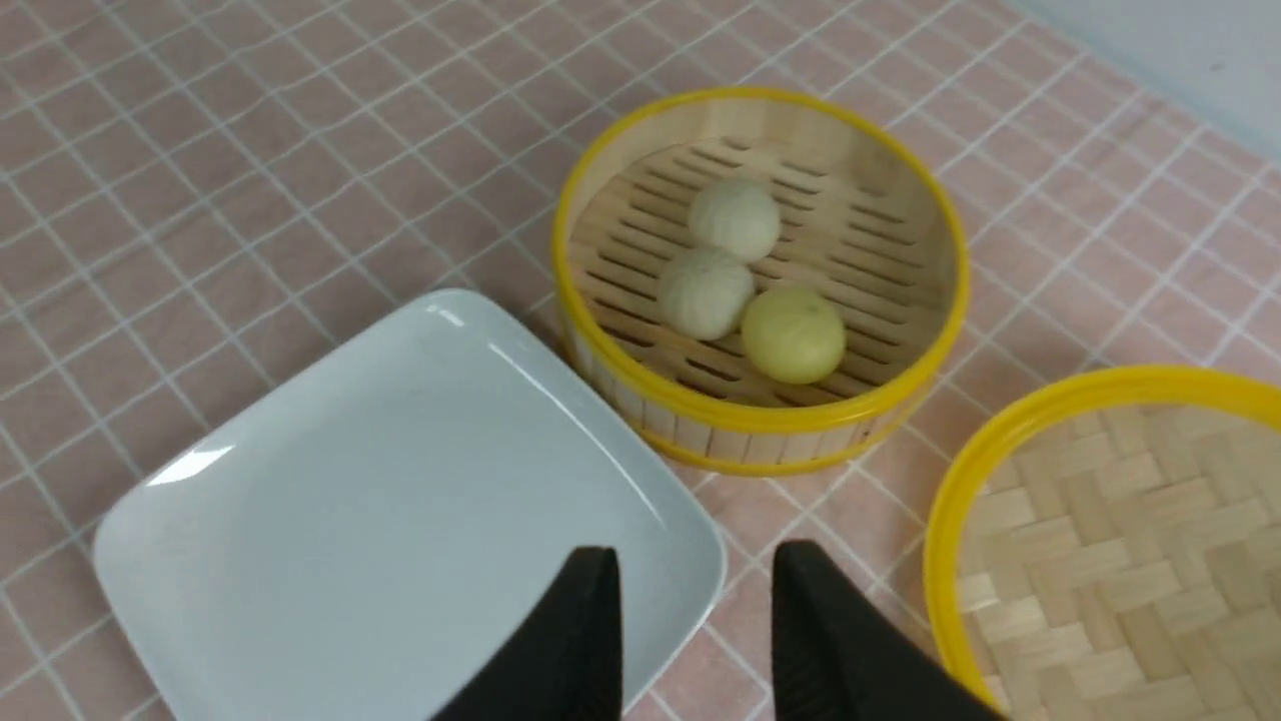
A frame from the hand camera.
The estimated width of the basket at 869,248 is 21.8cm.
